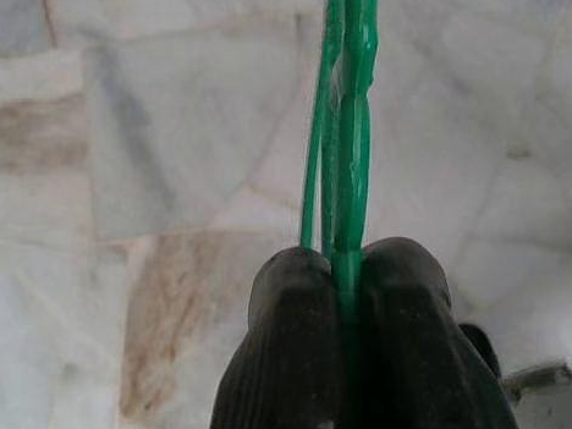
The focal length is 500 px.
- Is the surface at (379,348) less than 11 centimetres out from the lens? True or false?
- True
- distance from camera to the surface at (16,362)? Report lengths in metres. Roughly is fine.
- 0.70 metres
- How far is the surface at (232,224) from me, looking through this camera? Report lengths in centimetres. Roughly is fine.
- 71 centimetres
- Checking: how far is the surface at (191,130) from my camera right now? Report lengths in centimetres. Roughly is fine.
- 74 centimetres
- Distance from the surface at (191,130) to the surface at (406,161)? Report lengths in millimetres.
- 317 millimetres
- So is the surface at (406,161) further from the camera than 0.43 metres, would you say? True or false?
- True
